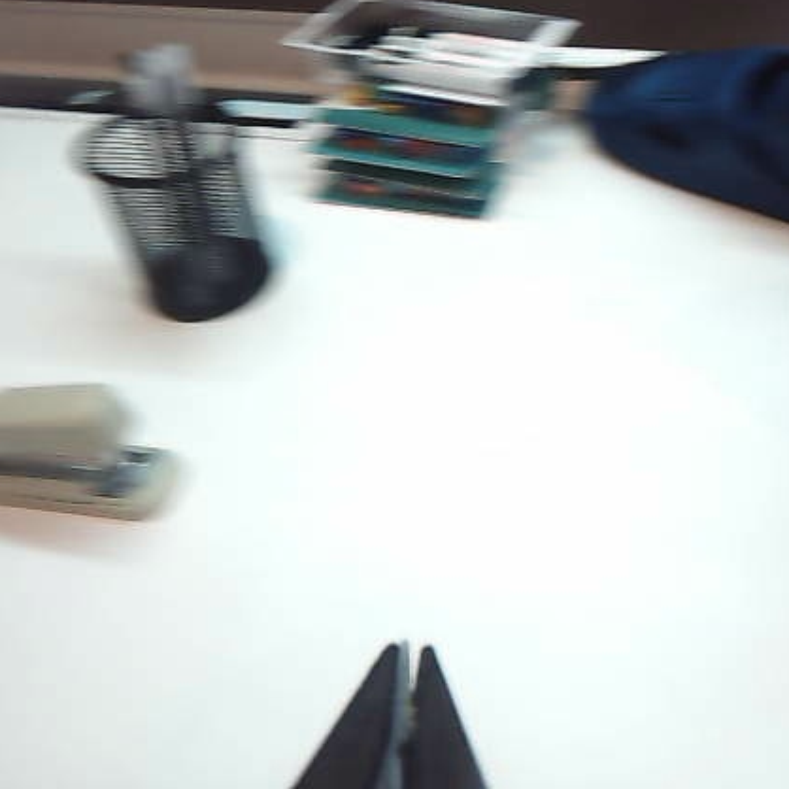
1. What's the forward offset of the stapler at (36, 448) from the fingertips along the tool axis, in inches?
9.4 in
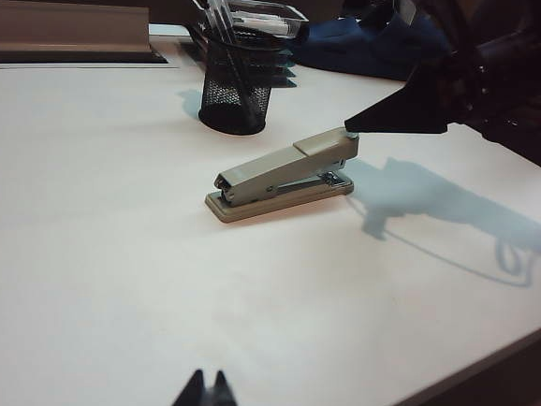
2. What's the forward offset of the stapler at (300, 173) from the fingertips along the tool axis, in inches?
11.3 in
